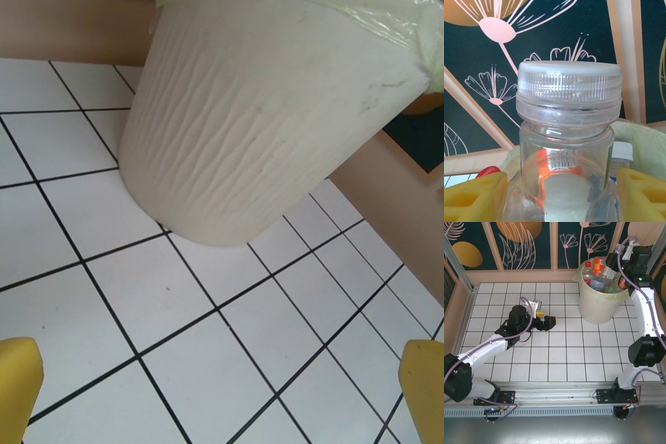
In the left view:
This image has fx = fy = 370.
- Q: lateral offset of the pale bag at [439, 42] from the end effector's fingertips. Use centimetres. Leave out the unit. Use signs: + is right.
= 15.0
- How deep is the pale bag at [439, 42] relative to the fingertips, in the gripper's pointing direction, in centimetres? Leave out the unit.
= 20.8
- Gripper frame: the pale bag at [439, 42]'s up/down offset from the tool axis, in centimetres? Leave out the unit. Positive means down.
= -7.4
